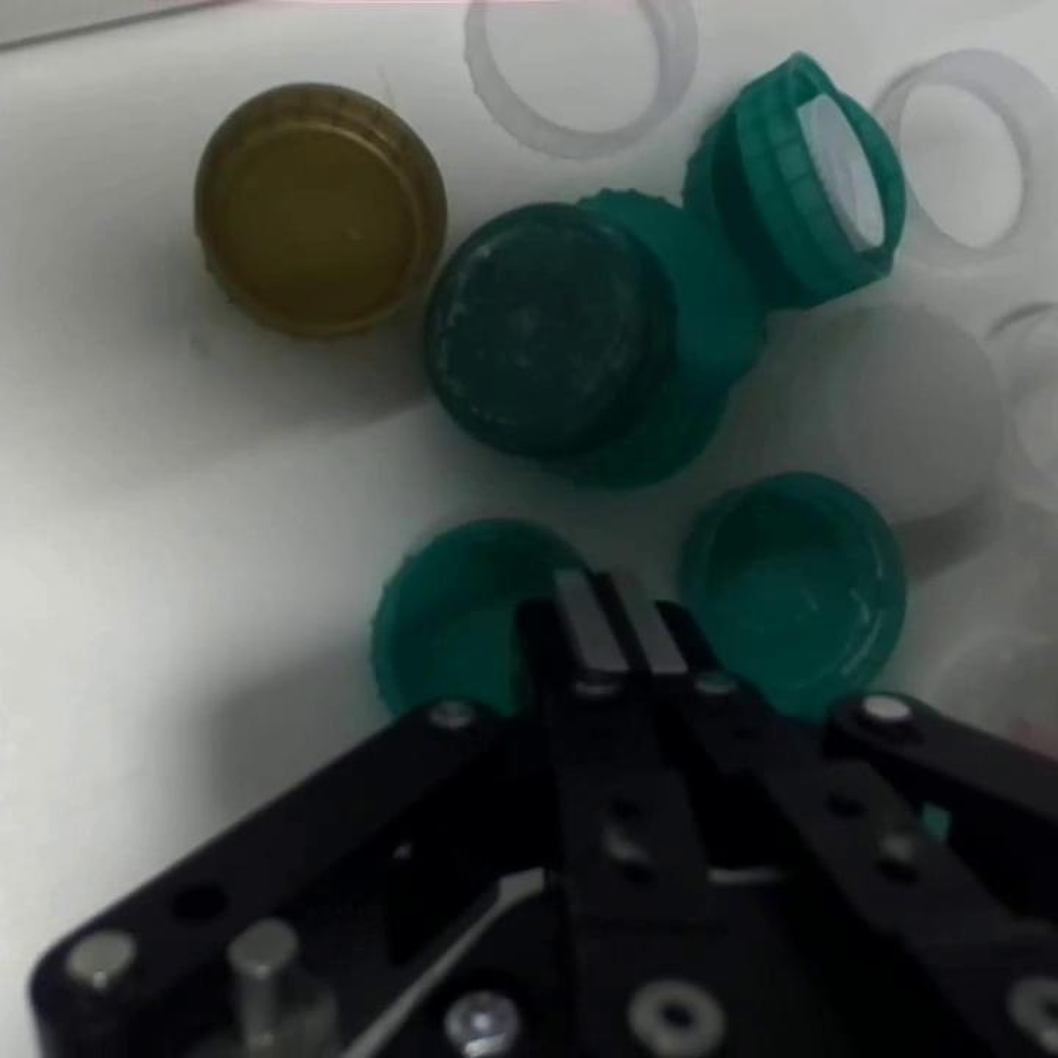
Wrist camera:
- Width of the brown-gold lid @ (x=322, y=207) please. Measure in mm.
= 41
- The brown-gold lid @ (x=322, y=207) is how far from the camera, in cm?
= 16.3
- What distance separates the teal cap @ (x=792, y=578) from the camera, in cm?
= 18.1
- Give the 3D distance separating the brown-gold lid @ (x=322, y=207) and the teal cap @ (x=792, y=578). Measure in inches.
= 4.1
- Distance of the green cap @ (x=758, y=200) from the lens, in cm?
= 16.5
